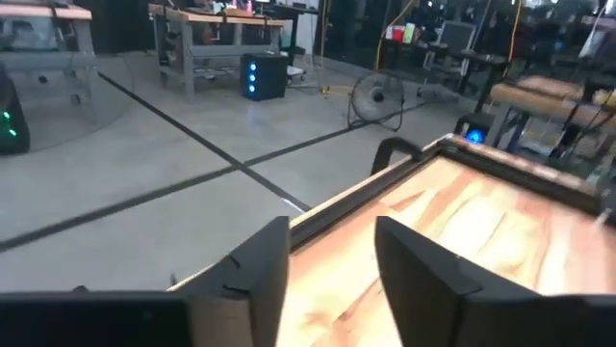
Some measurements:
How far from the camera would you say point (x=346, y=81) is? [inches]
about 180.1 in
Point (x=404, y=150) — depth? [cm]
about 65.5 cm
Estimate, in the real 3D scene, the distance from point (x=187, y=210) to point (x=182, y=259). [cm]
about 37.8 cm
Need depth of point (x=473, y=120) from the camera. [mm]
about 2287 mm
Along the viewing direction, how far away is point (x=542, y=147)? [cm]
about 262.3 cm
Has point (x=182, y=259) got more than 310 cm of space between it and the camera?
no
